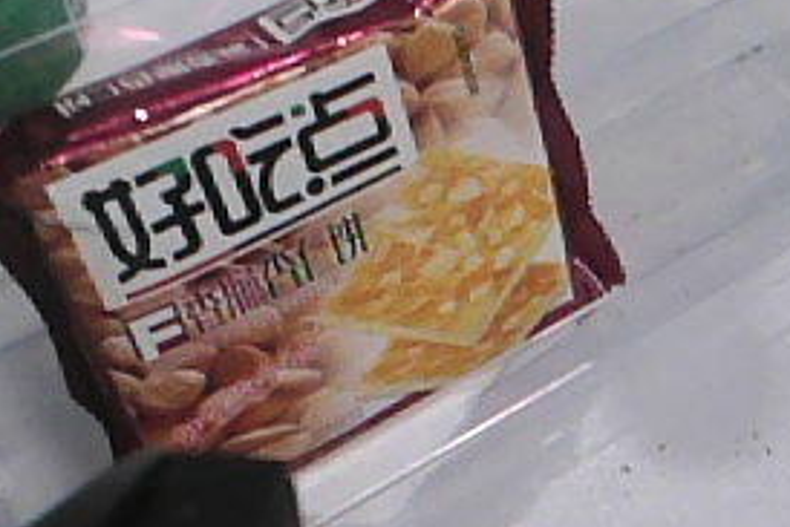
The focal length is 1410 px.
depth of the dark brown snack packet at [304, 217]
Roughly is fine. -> 0.33 m
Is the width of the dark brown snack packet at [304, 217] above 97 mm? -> yes
